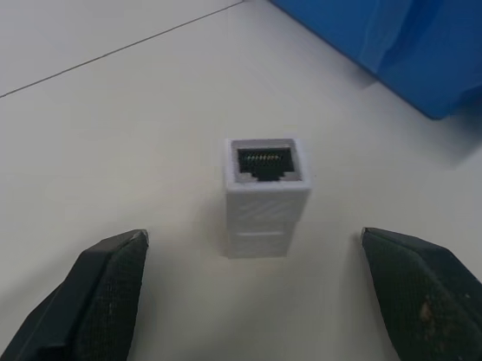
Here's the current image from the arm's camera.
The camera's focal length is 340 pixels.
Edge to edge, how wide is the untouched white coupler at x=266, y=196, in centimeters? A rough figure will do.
About 2 cm

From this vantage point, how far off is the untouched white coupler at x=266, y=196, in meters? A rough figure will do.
About 0.08 m

